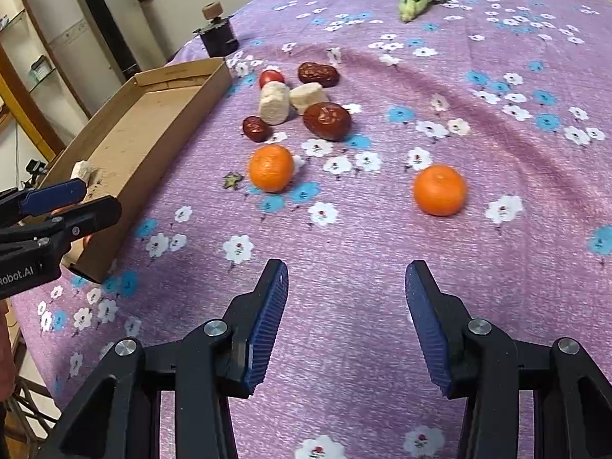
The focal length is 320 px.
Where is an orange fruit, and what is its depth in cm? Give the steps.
Pixel: (440, 190)
Edges: (412, 190), (466, 190)
Size in the image = 466 − 412 = 54 px
True size ≈ 3.4 cm
Depth = focal length × true size / size in the image = 320 × 3.4 / 54 = 20.1 cm
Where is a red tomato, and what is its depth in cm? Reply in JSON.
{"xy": [269, 75], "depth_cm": 31.8}
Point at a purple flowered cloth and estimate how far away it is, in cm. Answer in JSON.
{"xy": [602, 172], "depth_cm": 18.6}
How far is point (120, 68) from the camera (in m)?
1.523
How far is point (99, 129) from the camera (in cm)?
36.1
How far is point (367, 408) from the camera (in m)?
0.131
